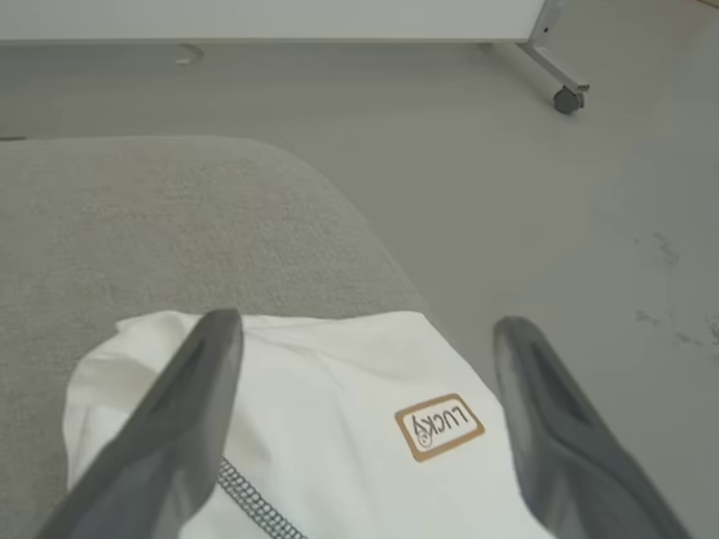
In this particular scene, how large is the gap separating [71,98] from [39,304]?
85.0cm

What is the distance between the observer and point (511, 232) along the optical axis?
3.437 feet

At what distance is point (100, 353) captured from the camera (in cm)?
22.5

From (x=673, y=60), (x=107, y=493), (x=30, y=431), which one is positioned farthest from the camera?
(x=673, y=60)

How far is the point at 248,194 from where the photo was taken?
0.393 metres

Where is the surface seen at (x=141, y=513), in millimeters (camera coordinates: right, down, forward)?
(-24, 28, 71)

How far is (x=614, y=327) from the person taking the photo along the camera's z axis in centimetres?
94.6

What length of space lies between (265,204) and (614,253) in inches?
32.84

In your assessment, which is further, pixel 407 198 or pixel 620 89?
pixel 620 89

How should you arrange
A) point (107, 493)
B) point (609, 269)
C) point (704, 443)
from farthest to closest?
point (609, 269)
point (704, 443)
point (107, 493)

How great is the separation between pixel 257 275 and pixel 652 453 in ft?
2.162

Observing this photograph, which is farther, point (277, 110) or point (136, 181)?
point (277, 110)

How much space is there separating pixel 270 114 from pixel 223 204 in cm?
79.0

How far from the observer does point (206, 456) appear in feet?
0.283

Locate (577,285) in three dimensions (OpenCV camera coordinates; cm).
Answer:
(33.6, 2.4, 99.1)

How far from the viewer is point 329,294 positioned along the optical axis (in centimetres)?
34.7

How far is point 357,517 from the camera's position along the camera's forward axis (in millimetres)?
221

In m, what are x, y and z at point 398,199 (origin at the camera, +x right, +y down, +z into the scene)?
(0.066, -0.113, 1.043)

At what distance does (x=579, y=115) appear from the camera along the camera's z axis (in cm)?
139.1

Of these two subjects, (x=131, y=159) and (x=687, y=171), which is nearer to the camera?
(x=131, y=159)

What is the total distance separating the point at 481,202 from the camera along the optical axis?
3.572ft

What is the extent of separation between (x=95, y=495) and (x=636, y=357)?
3.111 ft

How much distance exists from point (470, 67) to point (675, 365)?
80.3 centimetres
